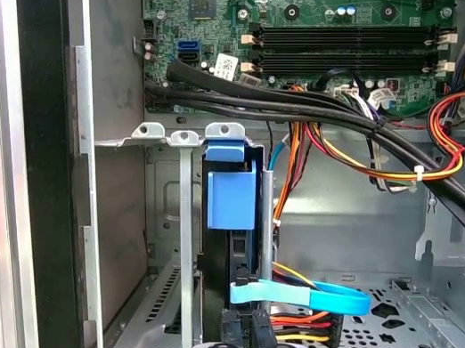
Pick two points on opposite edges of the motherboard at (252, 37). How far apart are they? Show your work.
Real span ≈ 22.9 cm
Edges: (144, 37), (442, 37)
Apparent span = 442 - 144 = 298 px
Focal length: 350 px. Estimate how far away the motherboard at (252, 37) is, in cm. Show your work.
Distance from the camera = focal length × real span / apparent span = 350 × 22.9 / 298 = 26.9 cm
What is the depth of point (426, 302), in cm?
28.6
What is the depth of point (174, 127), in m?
0.304
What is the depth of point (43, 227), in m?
0.149
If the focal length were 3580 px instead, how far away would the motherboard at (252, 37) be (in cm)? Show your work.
Distance from the camera = focal length × real span / apparent span = 3580 × 22.9 / 298 = 275.1 cm
